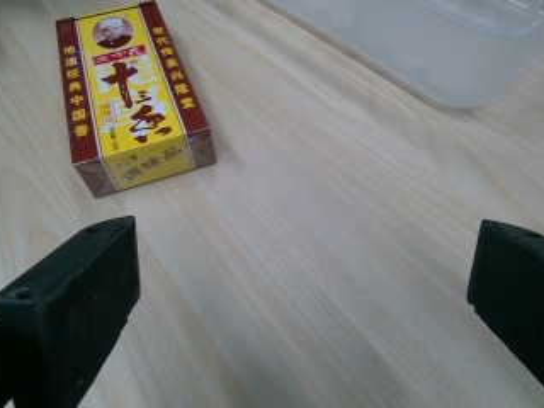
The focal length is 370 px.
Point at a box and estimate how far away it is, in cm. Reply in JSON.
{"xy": [140, 135], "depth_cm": 15.8}
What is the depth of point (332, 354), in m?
0.13
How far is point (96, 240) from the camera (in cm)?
7.7
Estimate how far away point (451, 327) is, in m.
0.13
